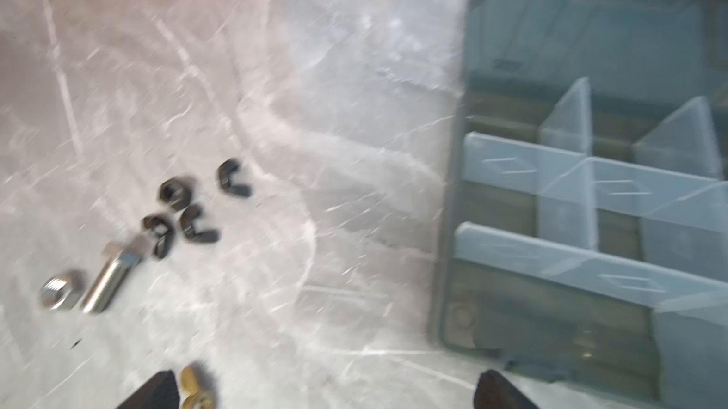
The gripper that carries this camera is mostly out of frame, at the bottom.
The silver nut located at 63,289 is located 246 millimeters from the end effector's fingertips.
